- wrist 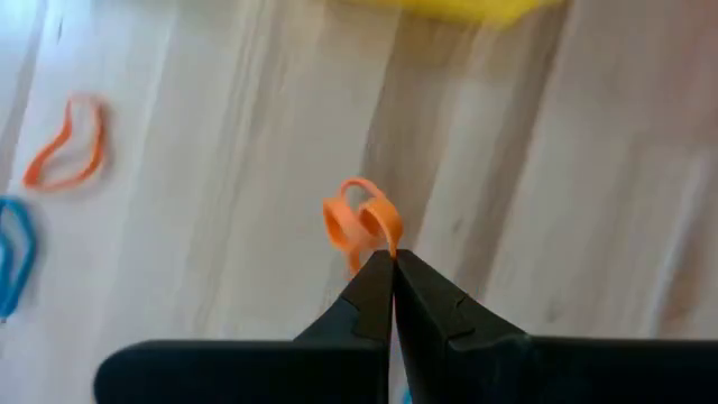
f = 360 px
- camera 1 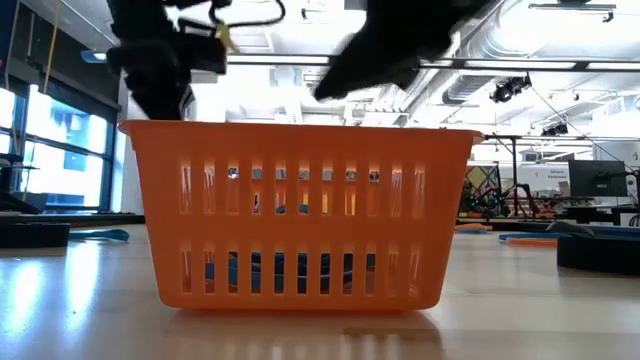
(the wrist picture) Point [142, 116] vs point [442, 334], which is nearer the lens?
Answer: point [442, 334]
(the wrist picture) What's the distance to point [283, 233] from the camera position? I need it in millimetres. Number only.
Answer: 215
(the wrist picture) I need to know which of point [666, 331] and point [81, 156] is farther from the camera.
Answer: point [81, 156]
